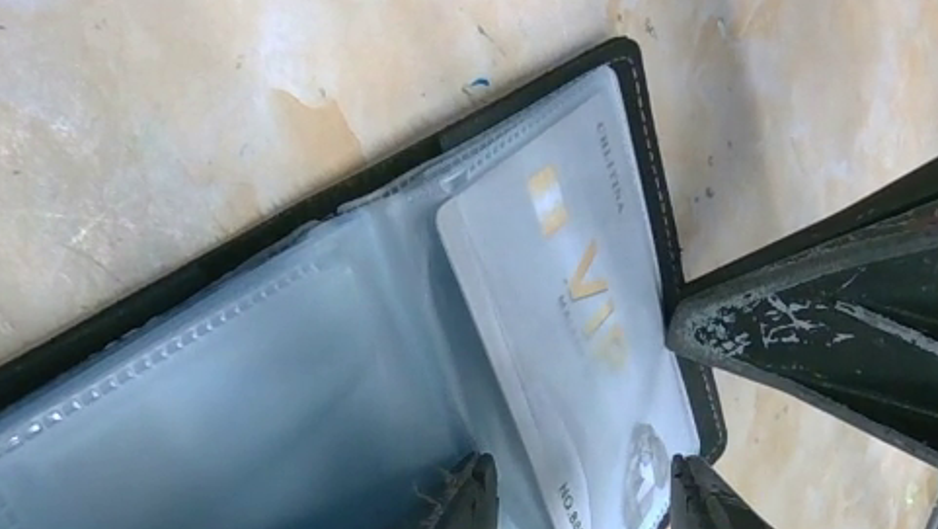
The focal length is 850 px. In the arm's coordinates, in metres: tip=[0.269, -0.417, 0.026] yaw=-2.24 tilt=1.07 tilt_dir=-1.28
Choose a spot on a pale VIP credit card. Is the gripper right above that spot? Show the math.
Pale VIP credit card: at (547, 239)
Where the gripper would land: (544, 470)
Gap right in the picture ≈ 0.000 m
Gap up in the picture ≈ 0.042 m
Picture right, in the arm's axes = (cos(yaw), sin(yaw)) = (cos(-2.24), sin(-2.24)) = (-0.620, -0.784)
Picture up, in the arm's axes = (-sin(yaw), cos(yaw)) = (0.784, -0.620)
Move = gap right × picture right + gap up × picture up = 0.000 × (-0.620, -0.784) + 0.042 × (0.784, -0.620) = (0.033, -0.026) m
Goal = tip + move = (0.269, -0.417) + (0.033, -0.026) = (0.302, -0.443) m
Distance to move = √(0.033² + (-0.026)²) = 0.042 m
Lined up (within 0.02 m)? 0.042 ≥ 0.02, so no
